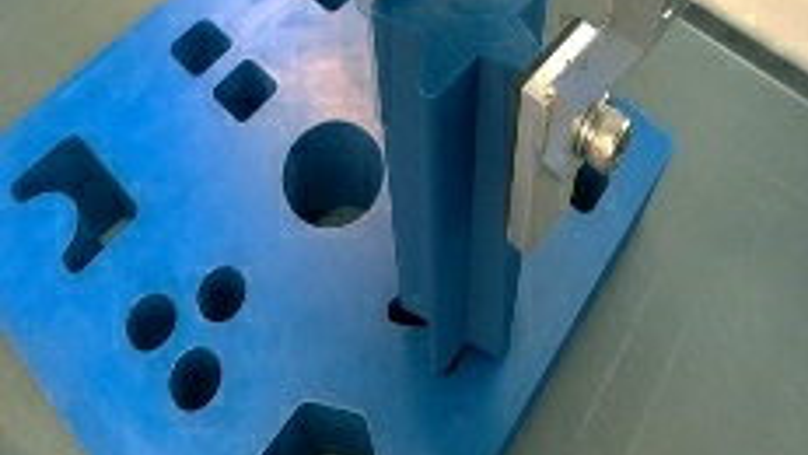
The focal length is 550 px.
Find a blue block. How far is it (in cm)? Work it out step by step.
Location: (201, 281)
Edge pixels: (32, 108), (506, 451)
Span in pixels = sqrt((506 - 32)^2 + (451 - 108)^2) = 585 px
Actual span: about 23.6 cm
Depth = focal length * actual span / span in pixels = 550 * 23.6 / 585 = 22.2 cm
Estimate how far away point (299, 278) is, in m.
0.21
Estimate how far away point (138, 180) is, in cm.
23.1
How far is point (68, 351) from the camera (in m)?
0.20
